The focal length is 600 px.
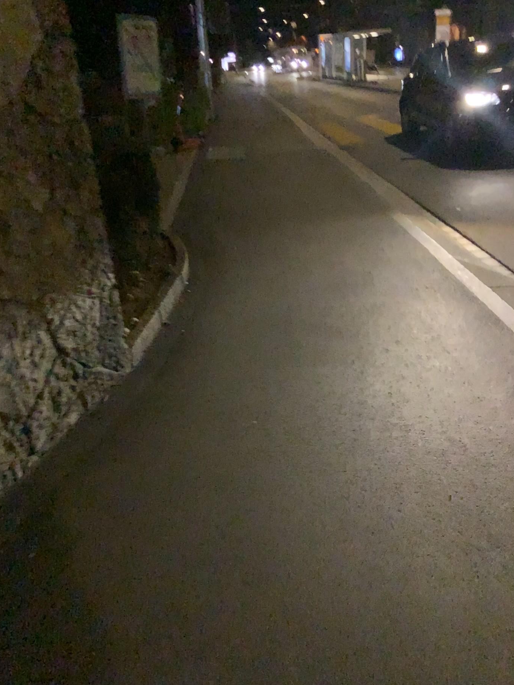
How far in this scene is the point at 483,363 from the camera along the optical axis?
10.1 ft

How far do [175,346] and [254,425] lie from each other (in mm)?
958

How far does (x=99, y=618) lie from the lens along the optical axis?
1.71 m

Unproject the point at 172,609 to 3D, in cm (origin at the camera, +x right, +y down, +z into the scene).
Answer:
(-24, 76, 172)

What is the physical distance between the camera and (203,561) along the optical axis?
6.19ft

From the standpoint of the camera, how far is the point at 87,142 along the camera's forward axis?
2689mm

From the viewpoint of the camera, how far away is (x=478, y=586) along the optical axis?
1.77 m

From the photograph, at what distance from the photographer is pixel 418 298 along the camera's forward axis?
3.99 m

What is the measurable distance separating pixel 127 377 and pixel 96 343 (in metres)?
0.30

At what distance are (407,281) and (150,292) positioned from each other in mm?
1817

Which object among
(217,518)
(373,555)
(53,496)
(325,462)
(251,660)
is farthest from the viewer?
(325,462)

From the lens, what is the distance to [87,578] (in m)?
1.84

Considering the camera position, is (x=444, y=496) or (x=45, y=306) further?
(x=45, y=306)

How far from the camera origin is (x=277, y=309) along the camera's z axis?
12.7 ft

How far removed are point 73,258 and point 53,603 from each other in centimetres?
141

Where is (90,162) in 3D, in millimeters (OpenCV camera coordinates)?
(-762, -826, 2747)

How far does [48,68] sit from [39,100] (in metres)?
0.14

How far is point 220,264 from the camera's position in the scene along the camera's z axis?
478 cm

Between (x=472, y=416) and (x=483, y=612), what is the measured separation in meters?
1.06

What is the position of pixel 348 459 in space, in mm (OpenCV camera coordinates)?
(356, 456, 2363)

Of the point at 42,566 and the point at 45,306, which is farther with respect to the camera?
the point at 45,306

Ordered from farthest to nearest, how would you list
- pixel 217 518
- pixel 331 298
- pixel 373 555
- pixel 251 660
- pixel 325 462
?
pixel 331 298, pixel 325 462, pixel 217 518, pixel 373 555, pixel 251 660

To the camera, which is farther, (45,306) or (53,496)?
(45,306)
